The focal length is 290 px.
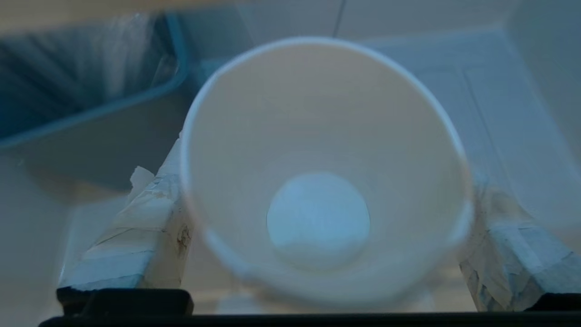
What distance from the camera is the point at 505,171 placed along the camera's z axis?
0.361 meters

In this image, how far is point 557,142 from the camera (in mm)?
374

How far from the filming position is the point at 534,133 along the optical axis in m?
0.380

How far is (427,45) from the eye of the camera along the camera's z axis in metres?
0.436

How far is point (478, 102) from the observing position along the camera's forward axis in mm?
398

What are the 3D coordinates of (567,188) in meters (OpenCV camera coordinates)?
(0.331, 0.029, 0.353)

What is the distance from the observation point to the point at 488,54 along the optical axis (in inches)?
16.90

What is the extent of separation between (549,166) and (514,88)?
0.117 m

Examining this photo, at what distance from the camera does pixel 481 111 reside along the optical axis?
15.46 inches

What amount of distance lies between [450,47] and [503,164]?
188mm

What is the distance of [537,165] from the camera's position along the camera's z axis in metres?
0.363

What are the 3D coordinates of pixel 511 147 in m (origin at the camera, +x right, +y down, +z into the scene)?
(0.279, -0.021, 0.373)

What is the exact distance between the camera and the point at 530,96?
0.401 m

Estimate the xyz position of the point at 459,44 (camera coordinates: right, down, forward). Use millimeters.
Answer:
(248, -177, 435)
